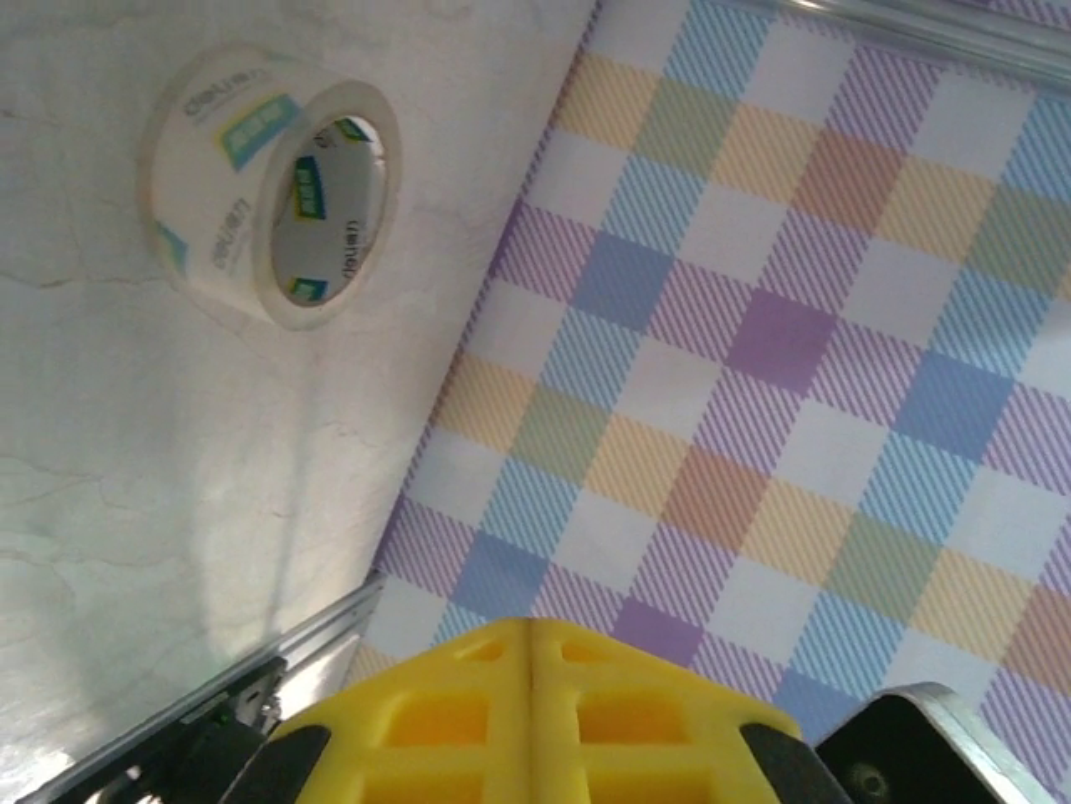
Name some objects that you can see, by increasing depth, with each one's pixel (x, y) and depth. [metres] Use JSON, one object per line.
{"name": "clear tape roll", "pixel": [268, 181], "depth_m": 0.218}
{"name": "plaid cloth", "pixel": [758, 384], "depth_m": 0.681}

